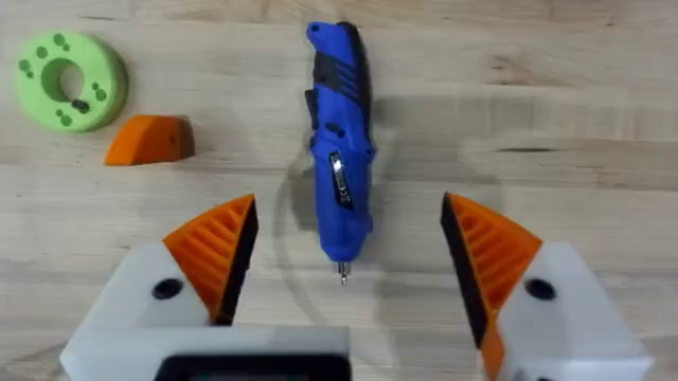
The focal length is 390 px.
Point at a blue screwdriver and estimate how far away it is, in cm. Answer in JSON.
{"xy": [340, 94], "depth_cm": 31.6}
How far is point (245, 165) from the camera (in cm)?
36.1
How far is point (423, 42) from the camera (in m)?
0.347
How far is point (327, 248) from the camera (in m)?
0.329
